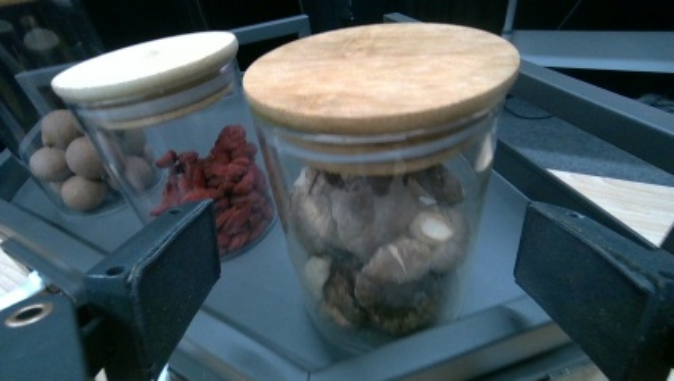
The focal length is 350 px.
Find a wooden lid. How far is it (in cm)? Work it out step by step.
Position in the image: (380, 78)
Opposite edges: (244, 88), (516, 69)
Size in pixels = sqrt((516 - 244)^2 + (88 - 69)^2) = 273 px
Actual size: about 6.0 cm
Distance = focal length * actual size / size in pixels = 350 * 6.0 / 273 = 7.7 cm
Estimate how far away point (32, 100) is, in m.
0.16
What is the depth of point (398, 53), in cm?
8.7
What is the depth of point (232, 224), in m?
0.15
